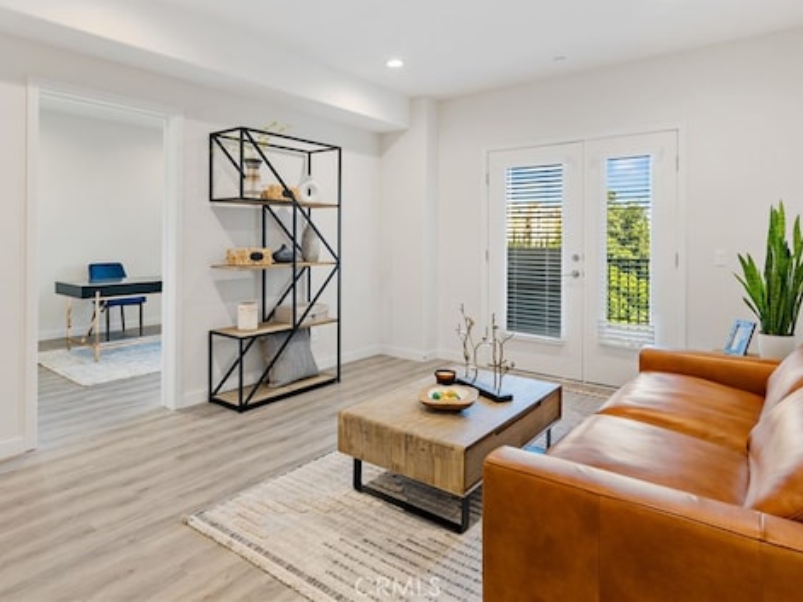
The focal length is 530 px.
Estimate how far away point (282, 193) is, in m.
4.168
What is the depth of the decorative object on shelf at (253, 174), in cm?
406.2
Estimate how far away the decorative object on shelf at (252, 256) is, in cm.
409.4
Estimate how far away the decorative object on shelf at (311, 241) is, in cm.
456.2
